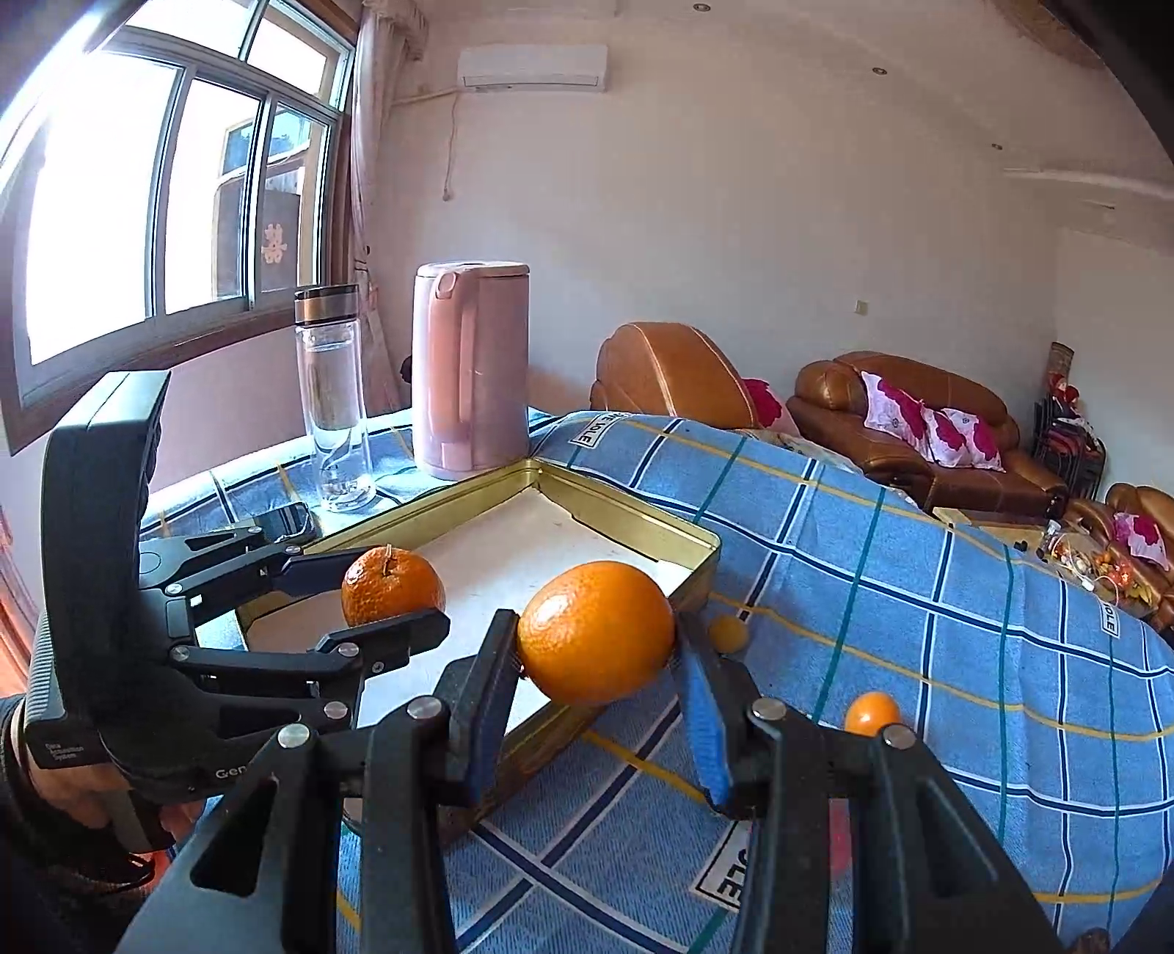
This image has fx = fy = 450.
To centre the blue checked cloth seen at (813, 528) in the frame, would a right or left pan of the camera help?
right
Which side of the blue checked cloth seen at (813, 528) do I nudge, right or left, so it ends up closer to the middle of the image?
right
